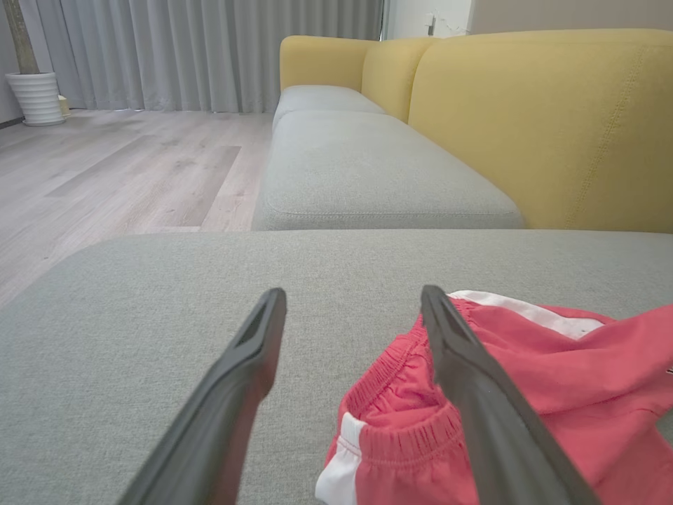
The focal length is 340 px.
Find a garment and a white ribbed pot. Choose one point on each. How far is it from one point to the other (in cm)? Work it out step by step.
Garment: pixel (601, 370), depth ≈ 23.2 cm
White ribbed pot: pixel (34, 86), depth ≈ 245.5 cm
Gap across the image ≈ 294.2 cm
Depth gap = 245.5 - 23.2 = 222.3 cm
Distance = √(gap across the image² + depth gap²) = √(294.2² + 222.3²) = 368.7 cm
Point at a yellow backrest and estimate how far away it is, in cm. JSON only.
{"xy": [586, 114], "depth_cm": 61.3}
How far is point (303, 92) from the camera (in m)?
2.155
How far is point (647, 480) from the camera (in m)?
0.200
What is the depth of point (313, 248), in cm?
43.5
